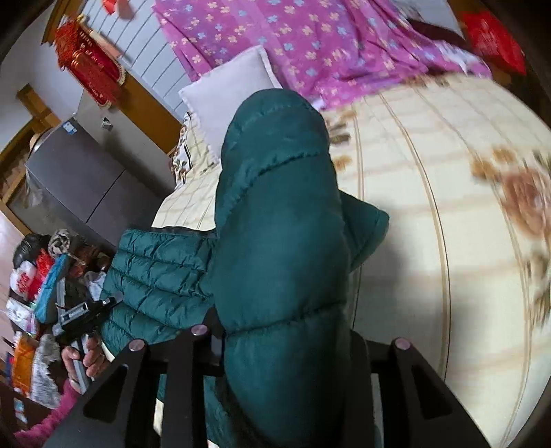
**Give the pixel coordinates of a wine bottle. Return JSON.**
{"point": null}

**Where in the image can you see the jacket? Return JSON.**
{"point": [279, 214]}

